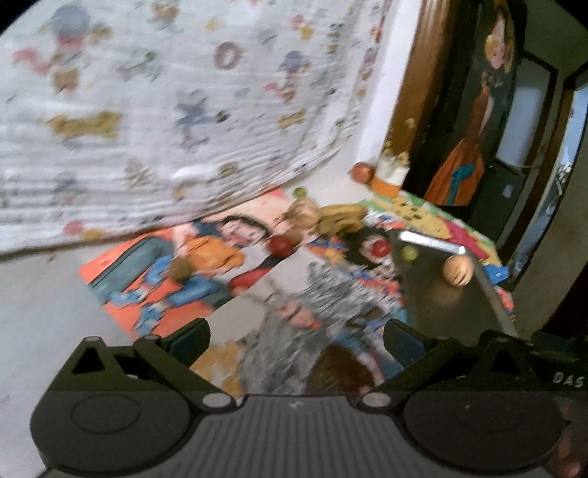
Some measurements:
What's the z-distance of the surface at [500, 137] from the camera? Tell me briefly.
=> Looks like 1.161 m.
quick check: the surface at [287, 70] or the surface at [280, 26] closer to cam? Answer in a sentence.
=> The nearer one is the surface at [280, 26].
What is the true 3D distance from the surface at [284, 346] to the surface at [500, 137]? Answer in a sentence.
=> It's about 1.711 m.
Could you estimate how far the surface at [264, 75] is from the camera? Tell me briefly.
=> Roughly 0.298 m from the viewpoint.
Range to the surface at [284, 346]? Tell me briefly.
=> Roughly 0.239 m from the viewpoint.
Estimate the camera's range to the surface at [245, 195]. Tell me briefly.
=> Somewhere near 0.417 m.
